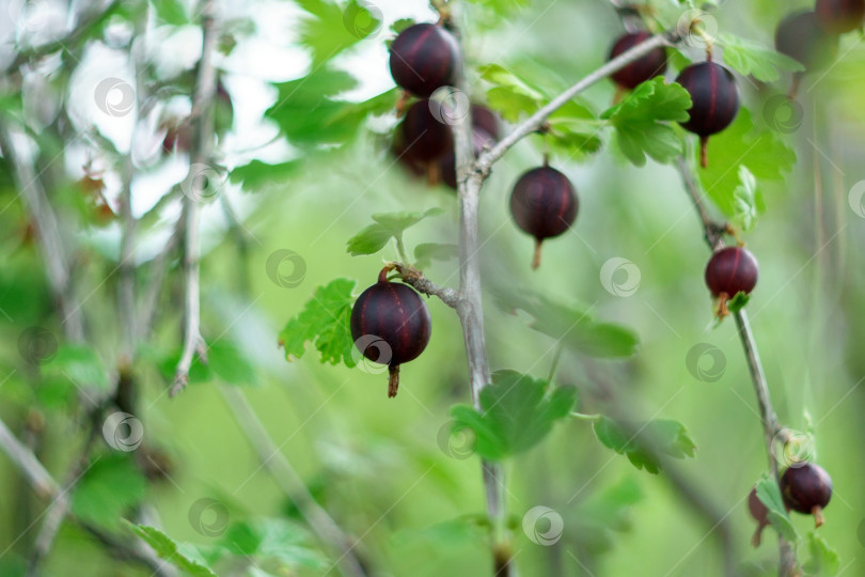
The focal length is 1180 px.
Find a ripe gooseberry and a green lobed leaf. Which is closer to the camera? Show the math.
Ripe gooseberry: pixel (390, 326), depth ≈ 21.1 cm
Green lobed leaf: pixel (570, 325), depth ≈ 24.2 cm
Compare the depths: 21.1 < 24.2
Closer: ripe gooseberry
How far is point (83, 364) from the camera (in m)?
0.290
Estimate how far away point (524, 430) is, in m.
0.209
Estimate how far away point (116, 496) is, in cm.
30.9
